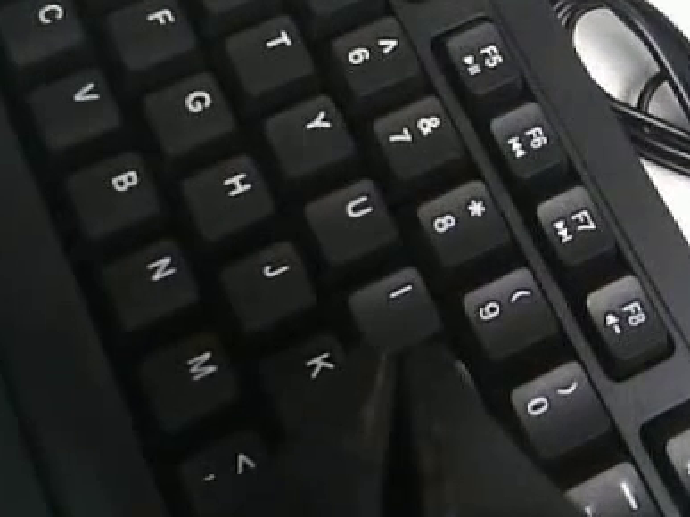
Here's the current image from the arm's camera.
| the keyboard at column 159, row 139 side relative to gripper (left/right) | left |
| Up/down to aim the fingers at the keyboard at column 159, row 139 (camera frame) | up |
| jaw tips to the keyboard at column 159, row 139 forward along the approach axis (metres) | 0.060 |
